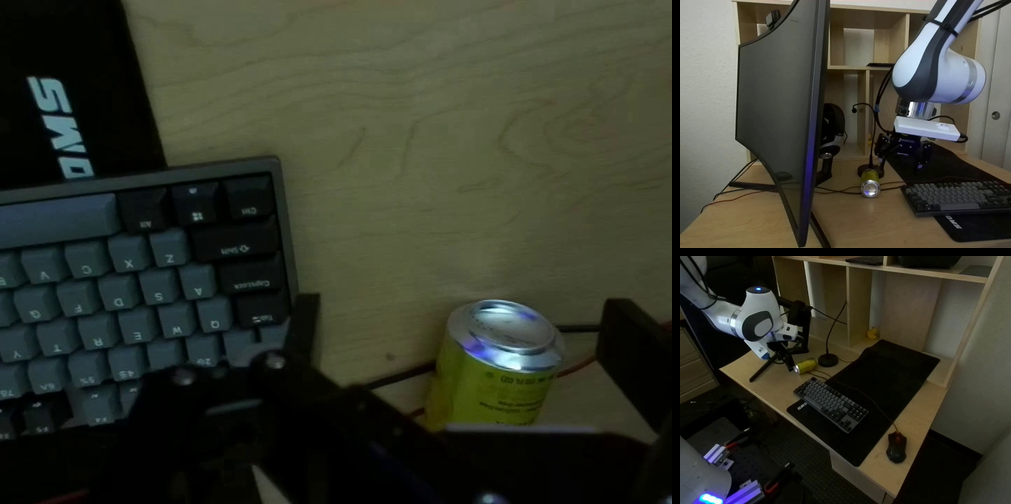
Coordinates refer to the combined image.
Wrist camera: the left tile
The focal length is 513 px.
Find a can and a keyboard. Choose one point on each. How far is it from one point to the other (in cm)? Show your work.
Can: pixel (496, 378), depth ≈ 27.0 cm
Keyboard: pixel (104, 294), depth ≈ 25.5 cm
Difference in the image plane ≈ 20.4 cm
Depth difference = 27.0 − 25.5 = 1.5 cm
Total distance = √(difference in the image plane² + depth difference²) = √(20.4² + 1.5²) = 20.5 cm
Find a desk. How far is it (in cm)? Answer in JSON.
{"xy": [454, 161], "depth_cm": 28.5}
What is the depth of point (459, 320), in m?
0.293
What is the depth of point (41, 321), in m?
0.258
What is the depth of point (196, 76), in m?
0.251
